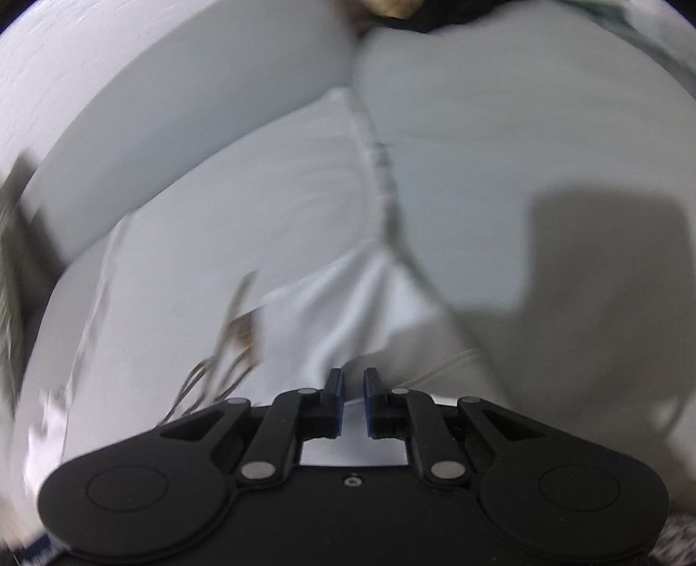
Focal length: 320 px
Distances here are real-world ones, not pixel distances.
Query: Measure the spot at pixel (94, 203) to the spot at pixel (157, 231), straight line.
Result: The distance is about 29.6 centimetres.
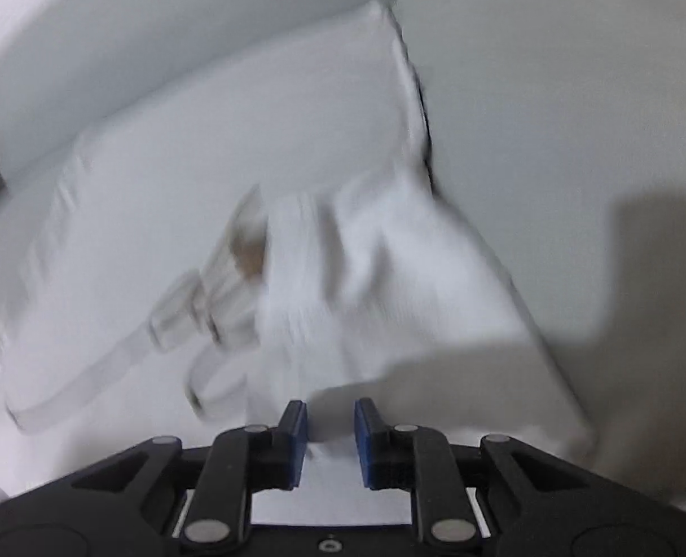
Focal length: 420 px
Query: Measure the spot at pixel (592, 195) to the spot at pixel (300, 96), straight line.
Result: The distance is about 28.6 centimetres.
